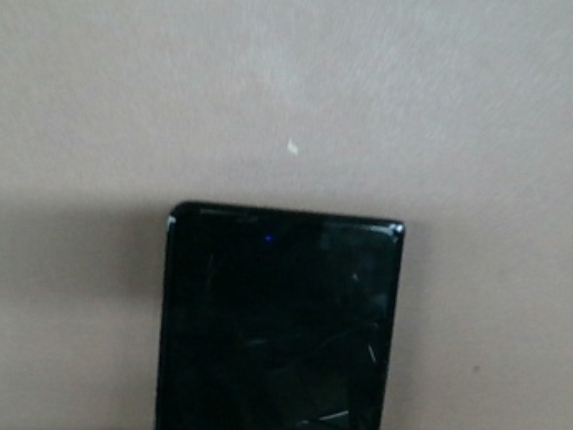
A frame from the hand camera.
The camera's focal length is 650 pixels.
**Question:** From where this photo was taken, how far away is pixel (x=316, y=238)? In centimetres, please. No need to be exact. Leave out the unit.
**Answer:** 19

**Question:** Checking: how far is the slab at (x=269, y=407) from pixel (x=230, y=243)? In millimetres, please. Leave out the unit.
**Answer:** 53

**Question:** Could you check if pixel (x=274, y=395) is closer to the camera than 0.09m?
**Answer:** no

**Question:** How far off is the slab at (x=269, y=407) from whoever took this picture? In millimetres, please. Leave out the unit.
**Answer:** 194

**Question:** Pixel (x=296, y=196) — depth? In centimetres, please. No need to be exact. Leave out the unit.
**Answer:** 20

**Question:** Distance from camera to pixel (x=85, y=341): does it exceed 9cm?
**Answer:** yes

